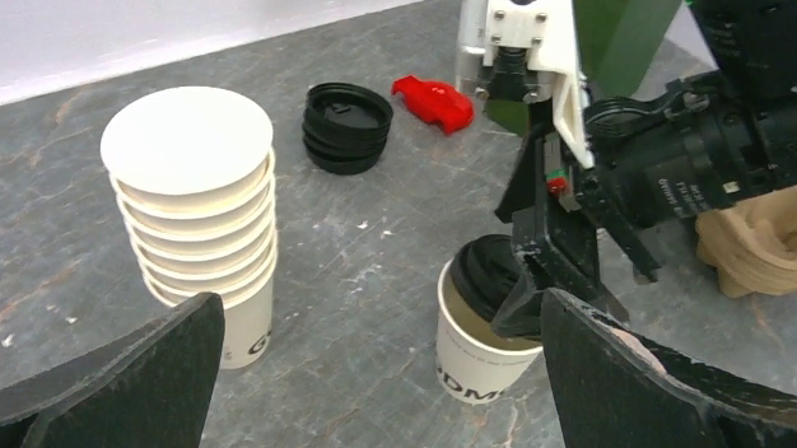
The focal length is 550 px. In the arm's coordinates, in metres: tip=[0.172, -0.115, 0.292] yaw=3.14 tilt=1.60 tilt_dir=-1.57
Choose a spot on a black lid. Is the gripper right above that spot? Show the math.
Black lid: pixel (484, 271)
Going straight down, the gripper lands: below the image
Offset right in the image: about 0.077 m
Offset up in the image: about 0.130 m
Image right, in the arm's axes = (cos(yaw), sin(yaw)) = (cos(3.14), sin(3.14)) = (-1.000, 0.002)
Image up, in the arm's axes = (-sin(yaw), cos(yaw)) = (-0.002, -1.000)
Move = offset right * image right + offset up * image up = 0.077 * (-1.000, 0.002) + 0.130 * (-0.002, -1.000) = (-0.077, -0.130) m
Goal = tip + move = (0.172, -0.115) + (-0.077, -0.130) = (0.095, -0.245) m
Length of the move = sqrt((-0.077)^2 + (-0.130)^2) = 0.151 m
Lined up (within 0.02 m)? 0.151 >= 0.02, so no
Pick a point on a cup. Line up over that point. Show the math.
Cup: pixel (484, 360)
Going straight down, the gripper lands: below the image
Offset right in the image: about 0.081 m
Offset up in the image: about 0.091 m
Image right, in the arm's axes = (cos(yaw), sin(yaw)) = (cos(3.14), sin(3.14)) = (-1.000, 0.002)
Image up, in the arm's axes = (-sin(yaw), cos(yaw)) = (-0.002, -1.000)
Move = offset right * image right + offset up * image up = 0.081 * (-1.000, 0.002) + 0.091 * (-0.002, -1.000) = (-0.081, -0.091) m
Goal = tip + move = (0.172, -0.115) + (-0.081, -0.091) = (0.091, -0.206) m
Length of the move = sqrt((-0.081)^2 + (-0.091)^2) = 0.122 m
Lined up before the move (within 0.02 m)? 0.122 >= 0.02, so no
